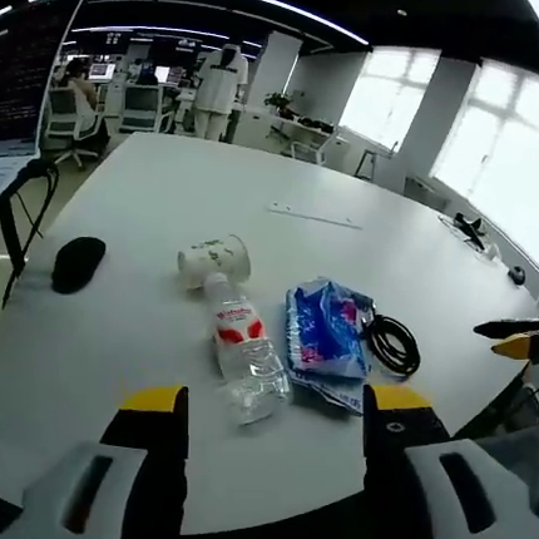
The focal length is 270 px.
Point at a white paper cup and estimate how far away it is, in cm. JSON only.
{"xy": [225, 255], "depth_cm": 33.1}
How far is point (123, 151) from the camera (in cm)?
66.2
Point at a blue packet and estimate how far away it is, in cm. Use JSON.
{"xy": [325, 308], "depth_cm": 34.3}
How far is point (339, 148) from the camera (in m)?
3.396
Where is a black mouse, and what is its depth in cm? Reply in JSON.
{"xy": [77, 261], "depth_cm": 27.3}
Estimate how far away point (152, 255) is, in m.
0.368
